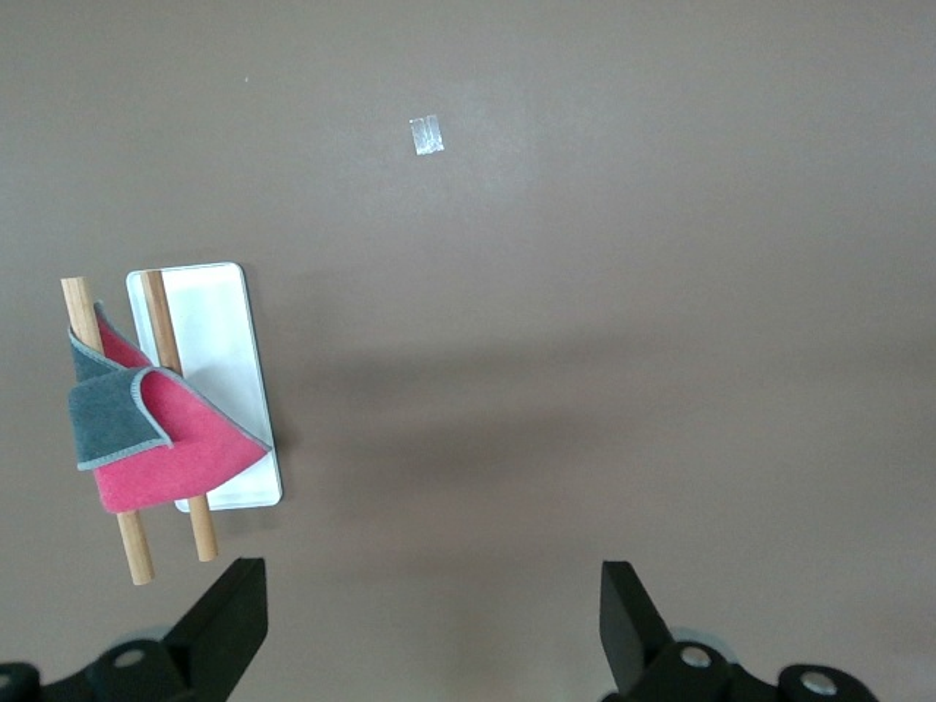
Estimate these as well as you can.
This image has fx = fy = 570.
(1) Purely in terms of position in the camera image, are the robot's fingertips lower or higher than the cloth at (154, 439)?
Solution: The robot's fingertips are lower in the camera image.
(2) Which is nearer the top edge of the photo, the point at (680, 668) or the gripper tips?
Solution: The gripper tips are closer to the top edge than the point at (680, 668).
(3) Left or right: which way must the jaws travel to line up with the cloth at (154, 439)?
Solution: From what I can see, left.
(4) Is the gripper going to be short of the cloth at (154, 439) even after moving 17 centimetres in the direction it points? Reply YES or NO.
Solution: YES.
